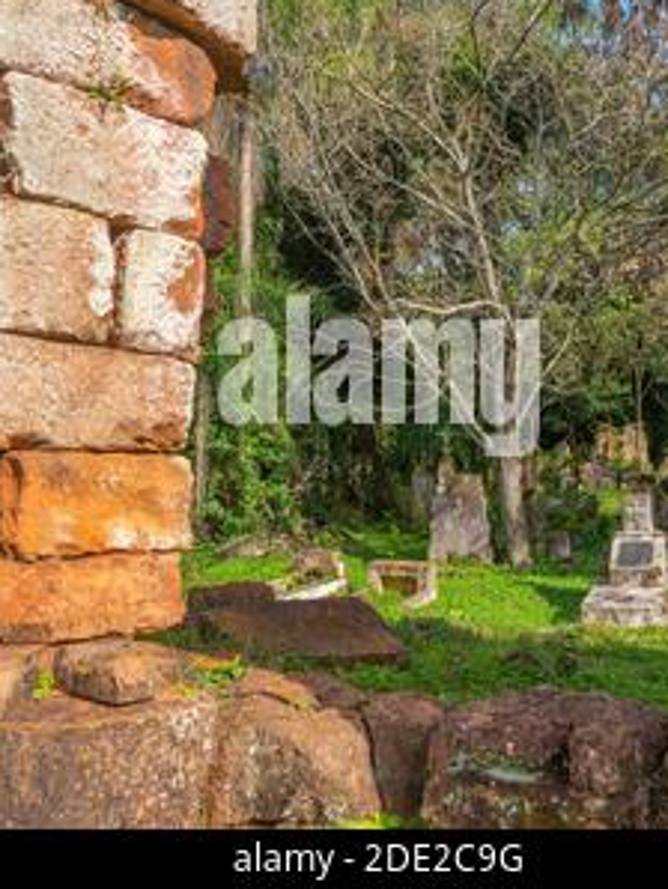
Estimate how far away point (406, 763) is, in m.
3.076
